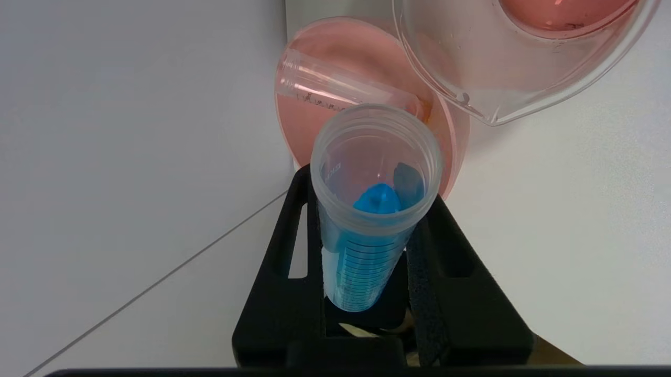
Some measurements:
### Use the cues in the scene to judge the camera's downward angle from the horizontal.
35 degrees

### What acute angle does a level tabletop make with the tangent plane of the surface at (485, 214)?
0 degrees

